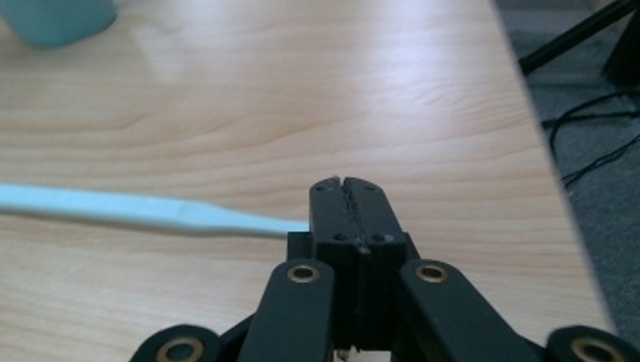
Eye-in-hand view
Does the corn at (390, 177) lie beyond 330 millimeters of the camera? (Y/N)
Not visible.
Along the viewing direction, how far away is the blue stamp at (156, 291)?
No blue stamp in this image.
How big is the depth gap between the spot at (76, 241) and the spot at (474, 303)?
95 millimeters.
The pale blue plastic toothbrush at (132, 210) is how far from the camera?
165 millimeters.
